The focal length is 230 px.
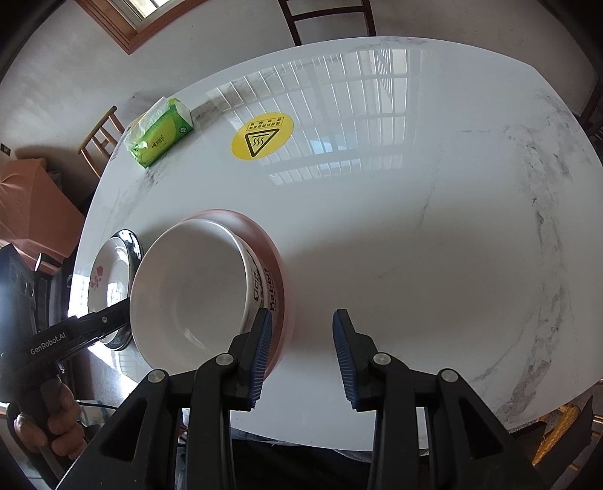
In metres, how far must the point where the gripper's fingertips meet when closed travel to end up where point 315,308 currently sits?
0.084

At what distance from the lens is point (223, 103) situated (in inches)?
14.35

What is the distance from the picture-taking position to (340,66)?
0.308 metres

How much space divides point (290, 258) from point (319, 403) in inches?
5.77

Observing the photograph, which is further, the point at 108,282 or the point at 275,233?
the point at 108,282

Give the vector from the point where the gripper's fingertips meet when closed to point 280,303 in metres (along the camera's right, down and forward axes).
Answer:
(-0.014, -0.006, 0.018)

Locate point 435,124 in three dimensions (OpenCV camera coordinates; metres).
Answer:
(0.173, -0.168, 0.226)

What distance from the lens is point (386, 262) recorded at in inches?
8.02

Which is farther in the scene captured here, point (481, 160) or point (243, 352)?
point (481, 160)

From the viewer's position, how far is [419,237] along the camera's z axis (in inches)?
7.87

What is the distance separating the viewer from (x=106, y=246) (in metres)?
0.295

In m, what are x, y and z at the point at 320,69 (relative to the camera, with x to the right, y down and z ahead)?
(0.037, -0.335, 0.318)

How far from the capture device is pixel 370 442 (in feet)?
0.521

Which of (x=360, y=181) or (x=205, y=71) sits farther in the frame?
(x=205, y=71)

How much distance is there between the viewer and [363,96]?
0.270m

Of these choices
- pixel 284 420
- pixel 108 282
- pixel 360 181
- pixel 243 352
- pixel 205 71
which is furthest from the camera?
pixel 205 71

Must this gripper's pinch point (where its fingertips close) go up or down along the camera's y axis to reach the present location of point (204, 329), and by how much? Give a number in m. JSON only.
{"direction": "down", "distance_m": 0.022}

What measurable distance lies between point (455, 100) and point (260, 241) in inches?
13.67

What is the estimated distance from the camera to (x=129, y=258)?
25.5cm

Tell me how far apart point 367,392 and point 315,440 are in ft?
0.567

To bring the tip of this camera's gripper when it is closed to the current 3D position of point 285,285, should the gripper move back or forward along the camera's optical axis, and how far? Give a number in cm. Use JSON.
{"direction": "forward", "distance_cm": 2.2}

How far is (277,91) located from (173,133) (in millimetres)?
208

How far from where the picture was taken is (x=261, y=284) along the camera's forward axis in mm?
136

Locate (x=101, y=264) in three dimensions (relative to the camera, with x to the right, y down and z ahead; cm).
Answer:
(-35.7, 1.6, 30.3)

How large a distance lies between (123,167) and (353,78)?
57.5 centimetres

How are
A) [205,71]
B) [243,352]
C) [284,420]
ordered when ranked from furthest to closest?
[205,71], [284,420], [243,352]

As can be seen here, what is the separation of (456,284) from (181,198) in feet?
1.209
